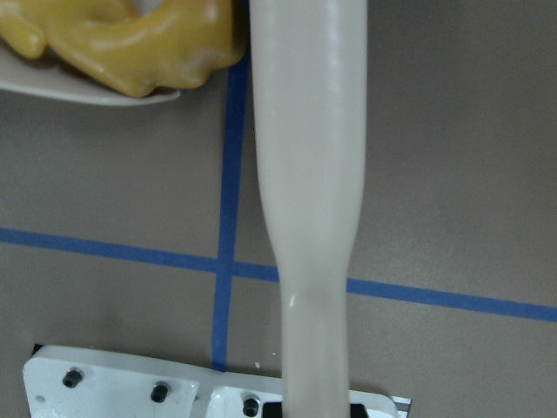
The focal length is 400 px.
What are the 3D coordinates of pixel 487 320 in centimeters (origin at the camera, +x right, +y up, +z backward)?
(12.4, -6.7, -23.9)

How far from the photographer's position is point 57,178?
0.233 meters

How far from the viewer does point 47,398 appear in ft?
0.923

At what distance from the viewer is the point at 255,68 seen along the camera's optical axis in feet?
0.479

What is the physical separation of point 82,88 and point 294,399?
15.9 centimetres

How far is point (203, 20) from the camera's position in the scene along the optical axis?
0.168 meters

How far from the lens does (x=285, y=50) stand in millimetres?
136

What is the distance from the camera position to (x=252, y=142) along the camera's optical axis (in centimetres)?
21.4

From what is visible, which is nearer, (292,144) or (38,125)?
(292,144)

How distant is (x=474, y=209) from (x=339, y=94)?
12.1cm

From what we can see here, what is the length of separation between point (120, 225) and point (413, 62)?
0.184 meters

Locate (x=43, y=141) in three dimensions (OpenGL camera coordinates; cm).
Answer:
(-13.3, 3.7, -22.5)

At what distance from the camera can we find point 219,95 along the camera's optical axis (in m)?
0.207

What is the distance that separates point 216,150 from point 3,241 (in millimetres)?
153

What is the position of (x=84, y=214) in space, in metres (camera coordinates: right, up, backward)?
(-0.116, -0.004, -0.240)

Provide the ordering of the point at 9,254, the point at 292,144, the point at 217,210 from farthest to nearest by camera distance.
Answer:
the point at 9,254, the point at 217,210, the point at 292,144

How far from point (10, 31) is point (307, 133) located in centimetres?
14.4

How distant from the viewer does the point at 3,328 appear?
279 mm

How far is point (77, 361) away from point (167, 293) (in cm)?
8.2

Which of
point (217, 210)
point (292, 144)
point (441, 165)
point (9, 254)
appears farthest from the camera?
point (9, 254)

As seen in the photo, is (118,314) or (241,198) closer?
(241,198)

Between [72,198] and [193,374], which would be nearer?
[72,198]

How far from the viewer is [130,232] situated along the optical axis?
0.790ft
